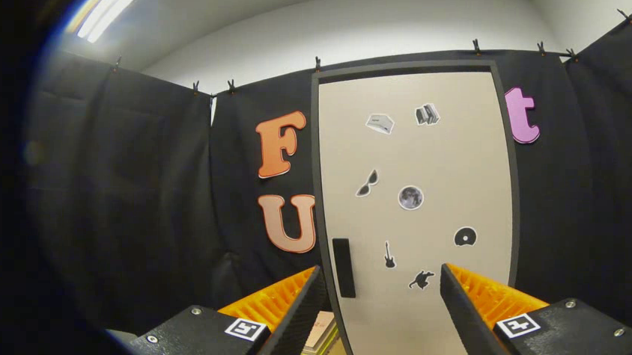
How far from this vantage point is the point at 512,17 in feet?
3.056

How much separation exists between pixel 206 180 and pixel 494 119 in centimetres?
130.2

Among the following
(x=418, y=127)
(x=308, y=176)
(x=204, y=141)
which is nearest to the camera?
(x=418, y=127)

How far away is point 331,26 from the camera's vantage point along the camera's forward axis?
1408 millimetres

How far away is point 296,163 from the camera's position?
3.545 feet

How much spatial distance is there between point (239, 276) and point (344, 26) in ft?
6.175

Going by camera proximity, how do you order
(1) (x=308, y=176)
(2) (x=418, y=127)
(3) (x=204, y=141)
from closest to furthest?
1. (2) (x=418, y=127)
2. (1) (x=308, y=176)
3. (3) (x=204, y=141)

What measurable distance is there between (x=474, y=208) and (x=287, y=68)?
152.9 centimetres

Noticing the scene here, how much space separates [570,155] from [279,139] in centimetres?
136.2

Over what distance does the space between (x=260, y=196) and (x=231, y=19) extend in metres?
1.965

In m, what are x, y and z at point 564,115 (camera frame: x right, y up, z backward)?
(1.086, 0.324, -0.638)

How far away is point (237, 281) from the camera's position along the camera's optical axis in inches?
46.18

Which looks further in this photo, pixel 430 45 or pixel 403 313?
pixel 430 45

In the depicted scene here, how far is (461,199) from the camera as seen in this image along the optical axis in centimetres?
34.4

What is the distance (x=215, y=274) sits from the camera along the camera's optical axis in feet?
3.620

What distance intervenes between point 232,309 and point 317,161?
359mm

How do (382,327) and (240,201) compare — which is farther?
(240,201)

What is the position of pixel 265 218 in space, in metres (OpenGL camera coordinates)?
(-0.250, -0.224, -1.157)

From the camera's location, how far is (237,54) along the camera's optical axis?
5.499ft

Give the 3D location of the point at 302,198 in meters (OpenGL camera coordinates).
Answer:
(-0.058, -0.102, -1.044)

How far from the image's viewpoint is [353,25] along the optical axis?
1.351 meters

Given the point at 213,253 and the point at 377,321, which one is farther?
the point at 213,253

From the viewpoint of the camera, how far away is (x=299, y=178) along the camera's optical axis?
3.527 ft
